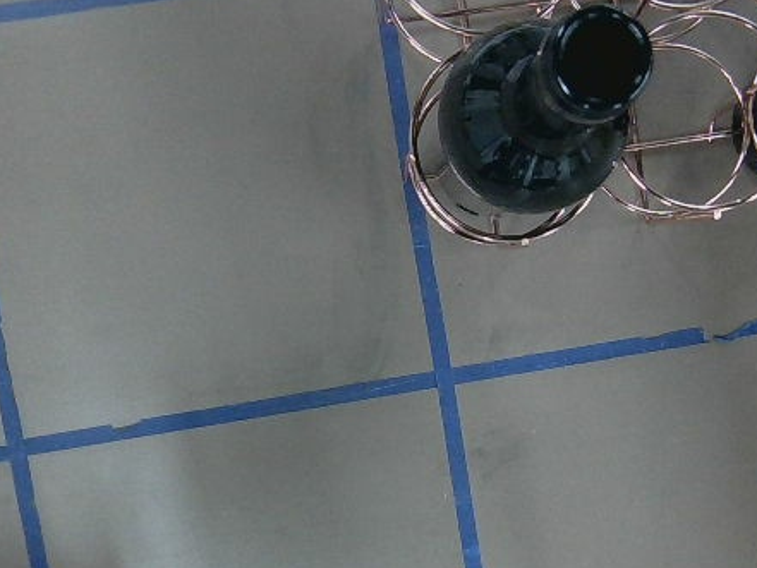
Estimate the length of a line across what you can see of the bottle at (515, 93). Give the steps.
Real span ~ 6.8 cm
Edge pixels: (452, 70), (626, 133)
Span in pixels = sqrt((626 - 452)**2 + (133 - 70)**2) = 185 px
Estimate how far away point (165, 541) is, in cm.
45.6
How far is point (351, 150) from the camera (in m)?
0.448
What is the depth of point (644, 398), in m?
0.466
